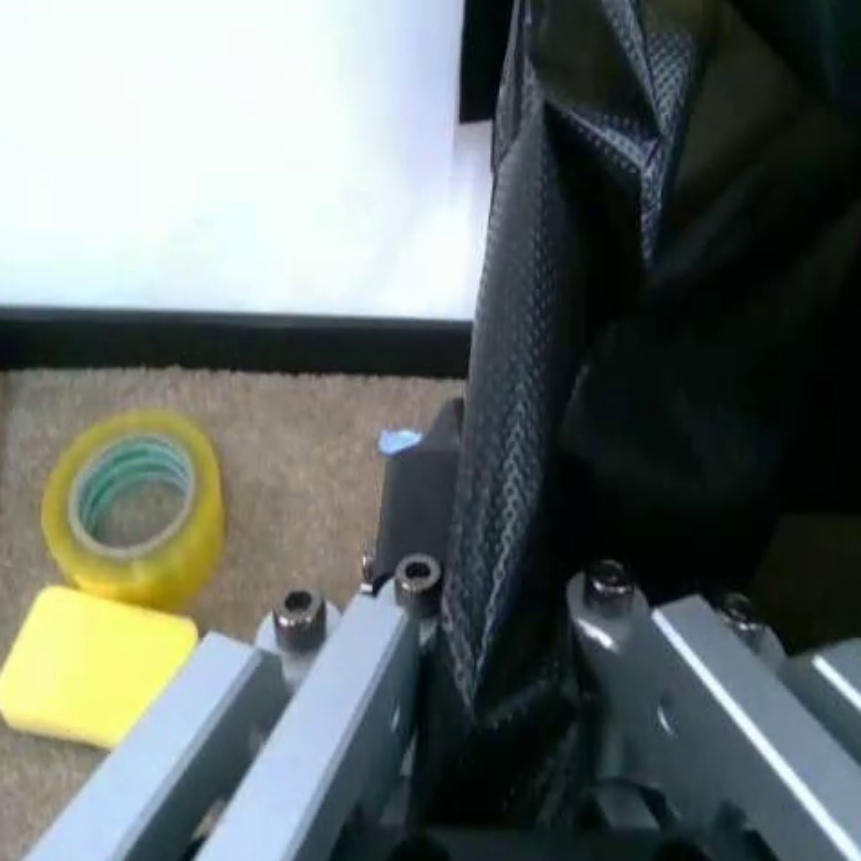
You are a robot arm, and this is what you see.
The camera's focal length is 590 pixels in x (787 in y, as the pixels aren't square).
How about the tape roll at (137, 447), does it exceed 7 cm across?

yes

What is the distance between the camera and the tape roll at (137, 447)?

It's about 48 cm away.

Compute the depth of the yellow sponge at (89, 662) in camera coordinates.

It's 38 cm away.

